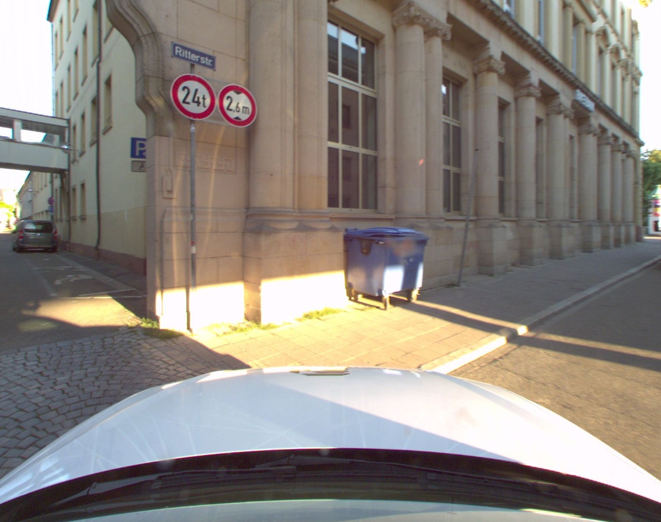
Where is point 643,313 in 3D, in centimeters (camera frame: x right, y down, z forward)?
(536, 86, 660)

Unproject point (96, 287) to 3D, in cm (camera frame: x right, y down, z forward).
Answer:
(-512, 56, 775)

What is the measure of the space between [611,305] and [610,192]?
1622 centimetres

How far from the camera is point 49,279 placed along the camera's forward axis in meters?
8.90

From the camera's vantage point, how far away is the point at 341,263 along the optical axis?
6121 millimetres

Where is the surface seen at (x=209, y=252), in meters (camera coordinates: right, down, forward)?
(-1.71, -0.12, 5.03)

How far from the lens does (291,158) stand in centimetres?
543

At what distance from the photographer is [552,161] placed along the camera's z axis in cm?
1423

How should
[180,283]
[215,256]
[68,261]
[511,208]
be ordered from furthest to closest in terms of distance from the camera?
1. [68,261]
2. [511,208]
3. [215,256]
4. [180,283]

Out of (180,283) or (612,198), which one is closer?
(180,283)

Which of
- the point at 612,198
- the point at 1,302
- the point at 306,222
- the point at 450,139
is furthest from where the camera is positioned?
the point at 612,198

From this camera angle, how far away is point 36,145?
58.0 feet

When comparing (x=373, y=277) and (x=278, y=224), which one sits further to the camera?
(x=373, y=277)

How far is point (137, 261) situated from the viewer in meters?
9.37

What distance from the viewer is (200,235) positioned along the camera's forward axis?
16.2 feet

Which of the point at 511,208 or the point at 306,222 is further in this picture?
the point at 511,208

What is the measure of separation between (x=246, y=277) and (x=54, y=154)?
1942cm

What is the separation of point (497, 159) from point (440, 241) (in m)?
3.86

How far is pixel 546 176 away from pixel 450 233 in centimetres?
852

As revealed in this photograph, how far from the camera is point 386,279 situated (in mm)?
6181

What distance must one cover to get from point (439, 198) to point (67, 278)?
942 centimetres

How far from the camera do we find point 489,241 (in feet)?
33.4

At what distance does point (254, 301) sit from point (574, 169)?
17.8 m
